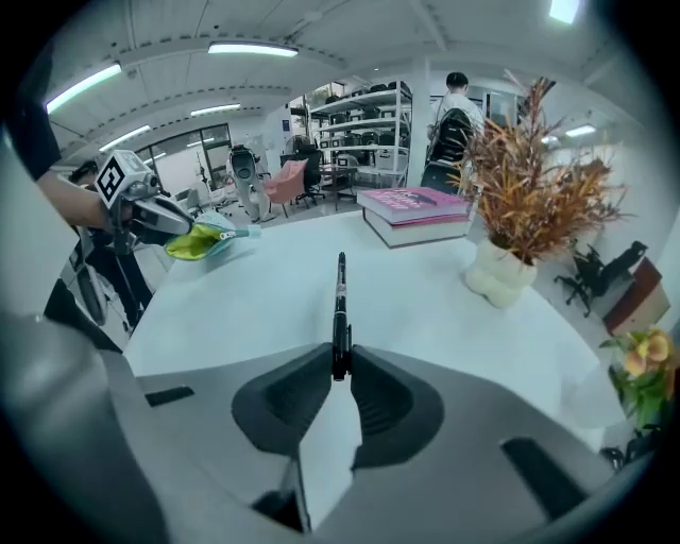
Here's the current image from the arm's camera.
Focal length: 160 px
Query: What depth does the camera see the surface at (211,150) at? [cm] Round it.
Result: It's 347 cm away.
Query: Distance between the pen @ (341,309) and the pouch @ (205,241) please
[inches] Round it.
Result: 13 in
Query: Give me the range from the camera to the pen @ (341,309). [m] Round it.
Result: 0.13 m from the camera.
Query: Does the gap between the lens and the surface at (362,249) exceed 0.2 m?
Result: yes
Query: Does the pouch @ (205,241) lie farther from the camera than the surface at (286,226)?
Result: no
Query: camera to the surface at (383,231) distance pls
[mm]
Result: About 325 mm.
